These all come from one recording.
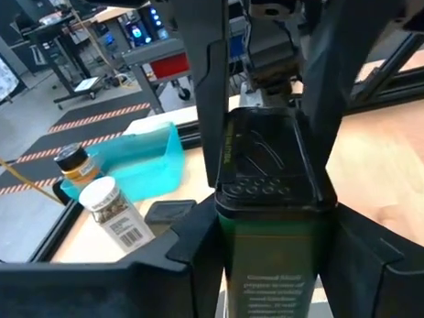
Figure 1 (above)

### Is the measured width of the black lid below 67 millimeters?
yes

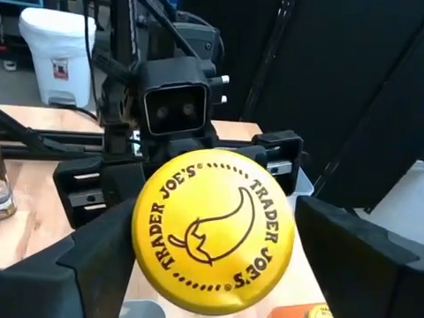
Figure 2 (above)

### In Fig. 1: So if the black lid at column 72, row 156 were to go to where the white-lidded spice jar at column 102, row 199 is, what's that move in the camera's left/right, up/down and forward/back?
94 millimeters to the right, 49 millimeters down, 106 millimeters back

